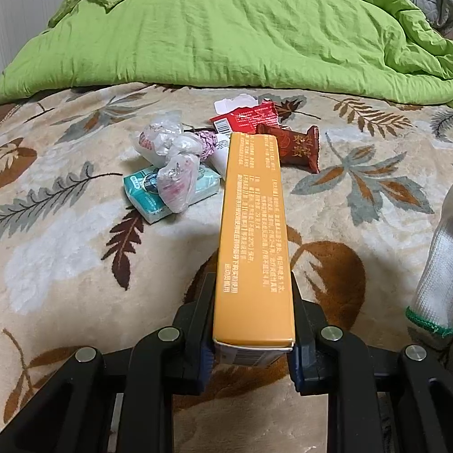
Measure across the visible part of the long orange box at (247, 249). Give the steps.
Physical span ~ 2.3 cm
Edge pixels: (219, 249), (287, 249)
Apparent span = 287 - 219 = 68 px
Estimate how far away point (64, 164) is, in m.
0.271
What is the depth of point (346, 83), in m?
0.471
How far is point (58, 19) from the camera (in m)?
0.494
